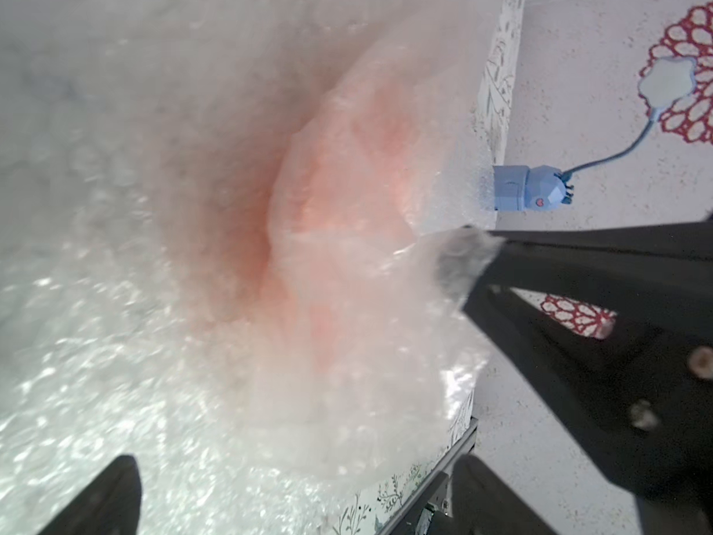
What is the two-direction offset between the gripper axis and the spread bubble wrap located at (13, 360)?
Left: 8.4 centimeters; up: 1.2 centimeters
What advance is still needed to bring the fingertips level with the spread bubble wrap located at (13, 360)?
~2.4 centimeters
